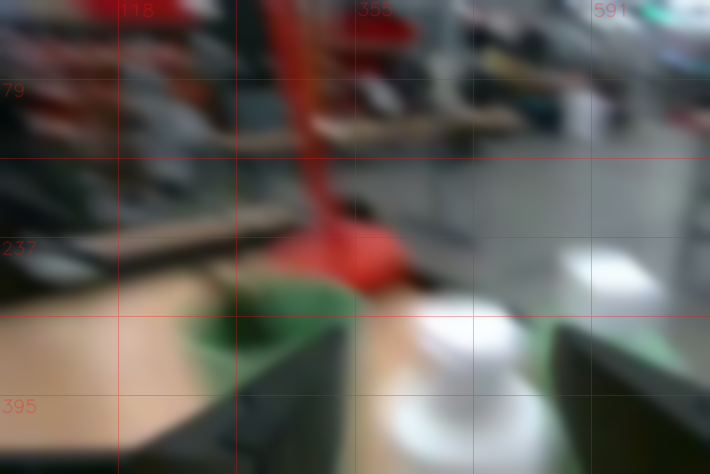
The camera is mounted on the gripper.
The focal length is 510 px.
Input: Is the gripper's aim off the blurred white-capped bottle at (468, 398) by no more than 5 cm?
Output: Yes.
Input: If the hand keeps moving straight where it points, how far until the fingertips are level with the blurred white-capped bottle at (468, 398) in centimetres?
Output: 2.3 cm.
